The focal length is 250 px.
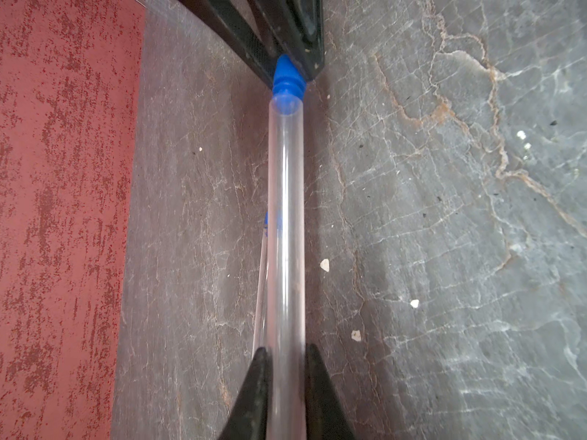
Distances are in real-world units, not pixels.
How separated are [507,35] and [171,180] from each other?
0.397 m

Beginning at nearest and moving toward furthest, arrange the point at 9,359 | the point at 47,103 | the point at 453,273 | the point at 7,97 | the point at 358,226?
the point at 453,273
the point at 358,226
the point at 9,359
the point at 7,97
the point at 47,103

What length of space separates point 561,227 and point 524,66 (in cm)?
7.6

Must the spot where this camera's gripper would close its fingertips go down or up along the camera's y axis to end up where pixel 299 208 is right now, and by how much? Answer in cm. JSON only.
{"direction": "up", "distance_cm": 5.4}

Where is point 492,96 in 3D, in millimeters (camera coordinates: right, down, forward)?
(104, -61, 132)

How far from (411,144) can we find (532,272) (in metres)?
0.086

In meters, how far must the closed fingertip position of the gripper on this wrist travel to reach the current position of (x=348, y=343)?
0.087

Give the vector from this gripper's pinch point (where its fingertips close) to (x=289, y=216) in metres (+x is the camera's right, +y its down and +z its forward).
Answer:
(0.001, -0.051, 0.002)

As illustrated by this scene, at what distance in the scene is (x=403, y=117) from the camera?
0.161m

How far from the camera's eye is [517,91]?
0.126 m

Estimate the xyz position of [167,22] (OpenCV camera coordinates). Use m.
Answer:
(-0.247, -0.363, 0.474)

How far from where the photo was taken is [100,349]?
1.512 ft

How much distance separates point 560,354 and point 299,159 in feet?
0.443

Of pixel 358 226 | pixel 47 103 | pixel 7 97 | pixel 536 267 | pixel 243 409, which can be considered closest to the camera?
pixel 243 409

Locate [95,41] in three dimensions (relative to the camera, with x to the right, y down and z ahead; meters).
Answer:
(-0.424, -0.358, 0.515)

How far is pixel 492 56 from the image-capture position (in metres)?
0.134

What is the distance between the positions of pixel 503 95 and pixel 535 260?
78 mm

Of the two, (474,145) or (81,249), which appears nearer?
(474,145)

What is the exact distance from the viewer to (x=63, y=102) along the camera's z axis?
1.510 ft

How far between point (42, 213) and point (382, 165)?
56.0cm

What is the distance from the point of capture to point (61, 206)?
1.449 ft

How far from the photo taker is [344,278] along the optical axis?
0.175 metres

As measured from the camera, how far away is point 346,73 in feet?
0.634

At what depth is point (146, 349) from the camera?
0.375 m

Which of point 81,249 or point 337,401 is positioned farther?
point 81,249

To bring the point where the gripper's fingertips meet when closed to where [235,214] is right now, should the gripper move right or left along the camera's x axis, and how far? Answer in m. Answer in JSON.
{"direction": "left", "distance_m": 0.061}
